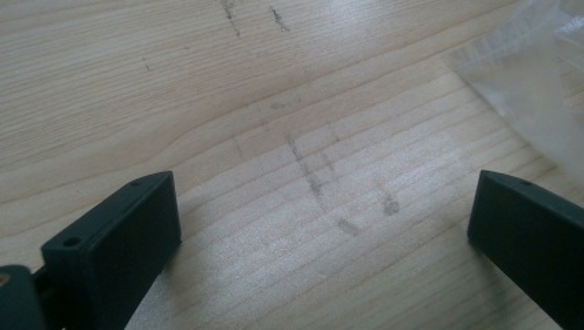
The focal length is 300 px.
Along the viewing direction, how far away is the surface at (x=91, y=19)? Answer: It's about 14.4 cm away.
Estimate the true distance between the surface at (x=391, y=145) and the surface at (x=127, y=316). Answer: About 10.0 cm, straight-line.
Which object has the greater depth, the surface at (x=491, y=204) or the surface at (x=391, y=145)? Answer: Looks like the surface at (x=391, y=145).
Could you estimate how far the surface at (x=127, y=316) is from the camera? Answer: Looks like 6.4 cm.
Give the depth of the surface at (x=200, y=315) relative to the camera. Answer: I'd estimate 9.2 cm.
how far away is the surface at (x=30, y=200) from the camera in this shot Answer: Around 10.6 cm.
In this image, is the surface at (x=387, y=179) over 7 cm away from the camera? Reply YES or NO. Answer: YES
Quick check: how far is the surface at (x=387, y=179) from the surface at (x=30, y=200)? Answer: Around 12.9 cm, point to point.
